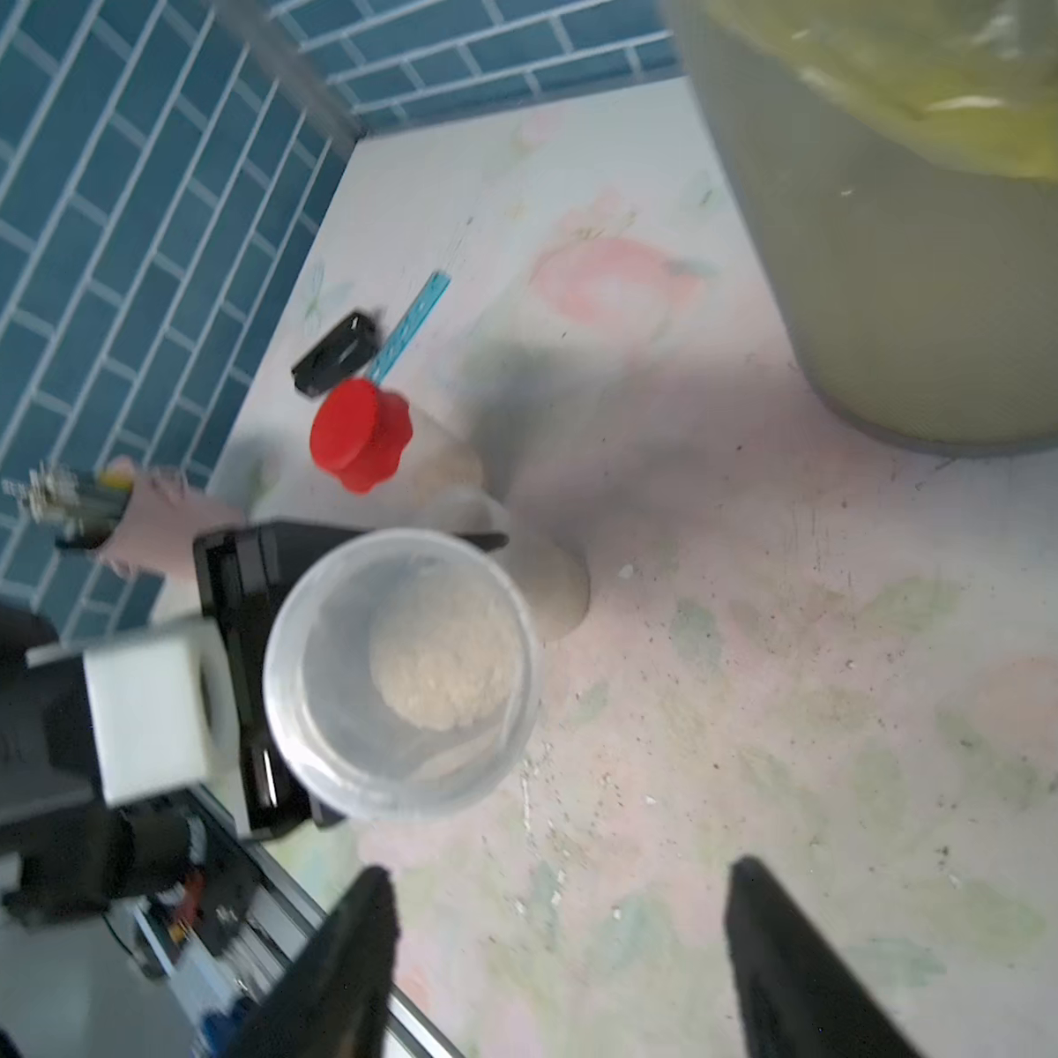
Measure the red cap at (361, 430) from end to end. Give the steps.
Actual span ≈ 6.3 cm
Edge pixels: (338, 480), (381, 390)
Apparent span = √((381 - 338)² + (480 - 390)²) = 100 px
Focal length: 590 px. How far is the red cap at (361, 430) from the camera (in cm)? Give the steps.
Depth = focal length · actual span / apparent span = 590 · 6.3 / 100 = 37.2 cm
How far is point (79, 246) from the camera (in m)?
0.62
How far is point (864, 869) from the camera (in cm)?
29.9
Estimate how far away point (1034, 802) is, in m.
0.28
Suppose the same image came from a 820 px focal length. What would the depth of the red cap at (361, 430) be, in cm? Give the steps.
Depth = focal length · actual span / apparent span = 820 · 6.3 / 100 = 51.7 cm
